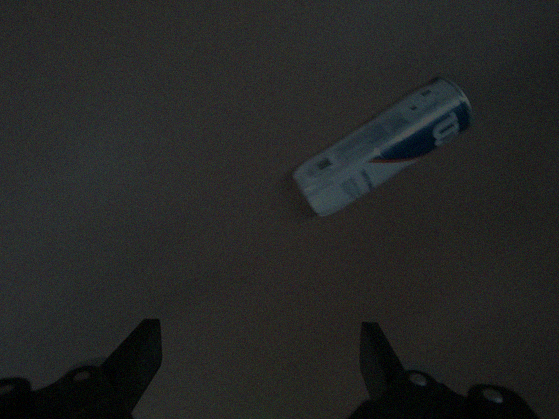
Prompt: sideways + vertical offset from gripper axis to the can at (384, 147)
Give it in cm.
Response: 12.8cm to the right and 11.7cm up

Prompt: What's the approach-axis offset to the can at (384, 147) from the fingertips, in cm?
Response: 23.8cm

